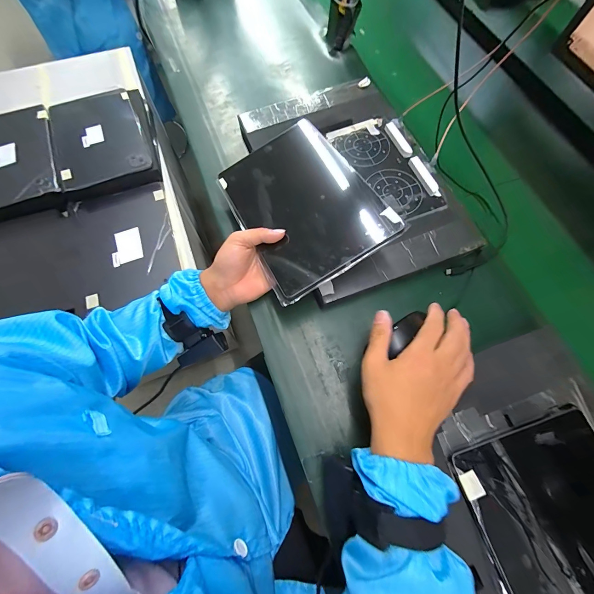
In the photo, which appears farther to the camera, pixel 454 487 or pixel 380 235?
pixel 380 235

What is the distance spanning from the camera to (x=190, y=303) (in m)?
0.38

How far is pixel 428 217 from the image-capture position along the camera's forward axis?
0.44 meters

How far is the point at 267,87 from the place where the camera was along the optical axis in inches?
22.59

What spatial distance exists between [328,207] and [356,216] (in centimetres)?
4.2

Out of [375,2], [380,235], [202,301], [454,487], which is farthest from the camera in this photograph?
[375,2]

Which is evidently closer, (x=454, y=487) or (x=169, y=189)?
(x=454, y=487)

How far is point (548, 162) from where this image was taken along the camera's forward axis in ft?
1.97

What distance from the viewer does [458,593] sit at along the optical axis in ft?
0.77

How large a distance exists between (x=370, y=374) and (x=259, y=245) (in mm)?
211

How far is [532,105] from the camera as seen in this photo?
0.58 metres

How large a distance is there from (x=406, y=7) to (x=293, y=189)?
1412 millimetres

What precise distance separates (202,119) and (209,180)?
144 mm

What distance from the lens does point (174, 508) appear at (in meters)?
0.30

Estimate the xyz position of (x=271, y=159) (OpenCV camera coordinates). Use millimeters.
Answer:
(-37, -204, 436)

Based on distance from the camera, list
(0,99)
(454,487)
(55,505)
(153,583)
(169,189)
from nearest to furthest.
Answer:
(55,505) → (153,583) → (454,487) → (169,189) → (0,99)

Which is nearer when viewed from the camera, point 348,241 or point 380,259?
point 348,241

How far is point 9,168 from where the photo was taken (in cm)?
57.1

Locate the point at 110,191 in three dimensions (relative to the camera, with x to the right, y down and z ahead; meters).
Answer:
(-0.371, -0.210, 0.581)

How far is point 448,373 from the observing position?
31.5 centimetres

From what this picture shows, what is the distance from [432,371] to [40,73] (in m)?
1.10

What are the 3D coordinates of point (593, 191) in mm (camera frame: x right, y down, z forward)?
(568, -201, 561)

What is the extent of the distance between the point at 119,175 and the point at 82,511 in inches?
22.05
